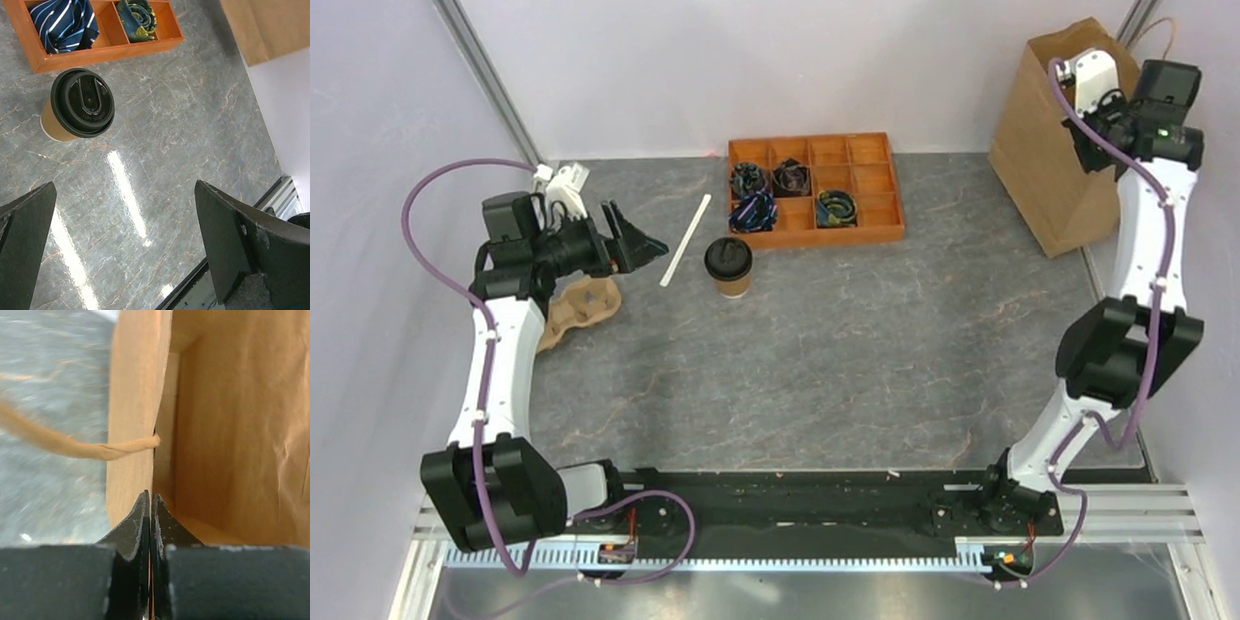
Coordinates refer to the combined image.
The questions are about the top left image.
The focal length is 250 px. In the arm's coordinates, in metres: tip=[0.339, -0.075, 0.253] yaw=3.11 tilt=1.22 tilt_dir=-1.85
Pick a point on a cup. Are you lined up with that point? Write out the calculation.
Cup: at (81, 106)
Going straight down, the gripper lands at: (26, 208)
Offset right in the picture ≈ 0.029 m
Offset up in the picture ≈ 0.117 m
Picture right, in the arm's axes = (cos(yaw), sin(yaw)) = (cos(3.11), sin(3.11)) = (-1.000, 0.032)
Picture up, in the arm's axes = (-sin(yaw), cos(yaw)) = (-0.032, -1.000)
Move = offset right · picture right + offset up · picture up = 0.029 · (-1.000, 0.032) + 0.117 · (-0.032, -1.000) = (-0.033, -0.116) m
Target = tip + move = (0.339, -0.075) + (-0.033, -0.116) = (0.306, -0.191) m
Distance to move = √((-0.033)² + (-0.116)²) = 0.121 m
Lined up (within 0.02 m)? 0.121 ≥ 0.02, so no
